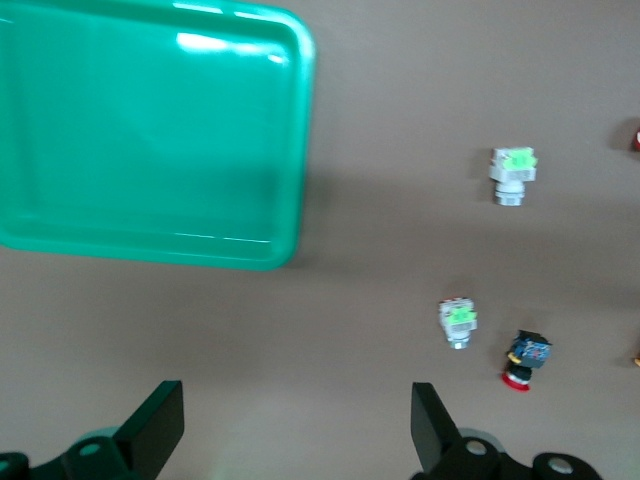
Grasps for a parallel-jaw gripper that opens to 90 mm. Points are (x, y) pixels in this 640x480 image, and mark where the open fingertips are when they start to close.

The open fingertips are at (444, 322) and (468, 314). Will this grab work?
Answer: No

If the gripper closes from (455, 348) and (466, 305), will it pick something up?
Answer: No

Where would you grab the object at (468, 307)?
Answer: [[433, 326], [479, 318]]

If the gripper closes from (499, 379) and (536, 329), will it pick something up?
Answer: Yes

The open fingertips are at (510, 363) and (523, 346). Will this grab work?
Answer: No

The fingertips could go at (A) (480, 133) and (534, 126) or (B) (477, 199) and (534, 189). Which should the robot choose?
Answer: B

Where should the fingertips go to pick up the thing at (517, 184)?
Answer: [[483, 177], [536, 173]]

